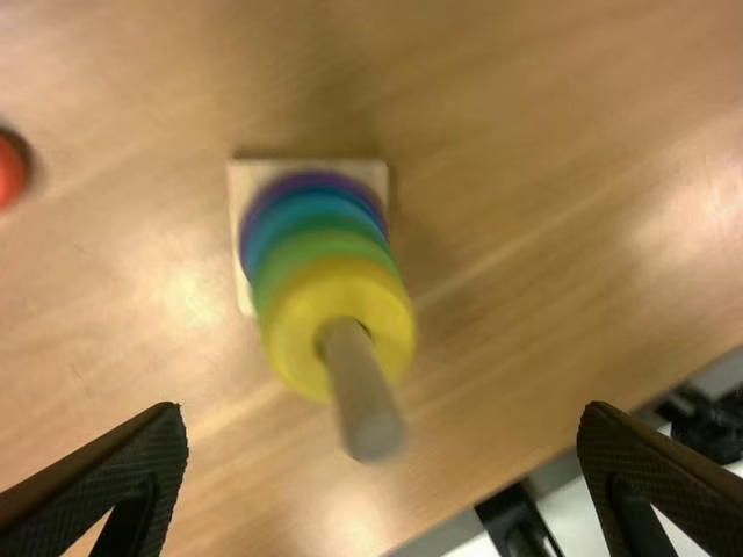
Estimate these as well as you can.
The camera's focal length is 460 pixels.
Prompt: Could you tell me the width of the peg?
Response: 1.4 cm.

